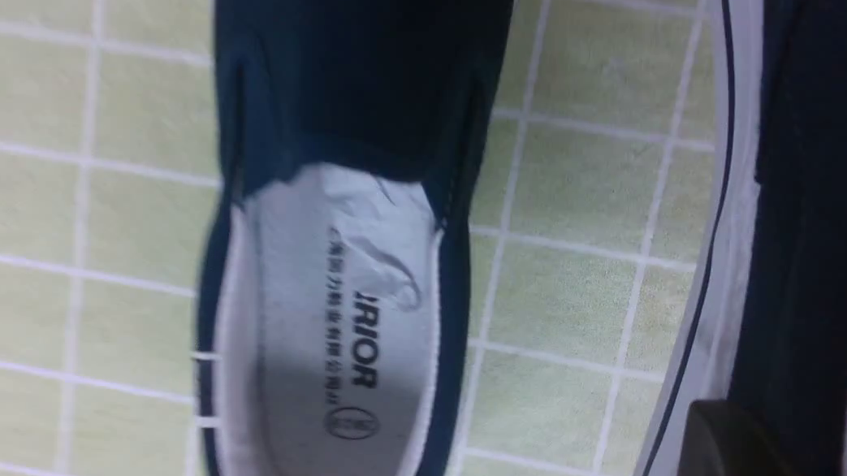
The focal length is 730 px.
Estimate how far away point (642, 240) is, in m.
0.243
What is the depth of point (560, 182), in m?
0.242
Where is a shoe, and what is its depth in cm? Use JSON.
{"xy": [359, 55], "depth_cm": 16.9}
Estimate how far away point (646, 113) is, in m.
0.237
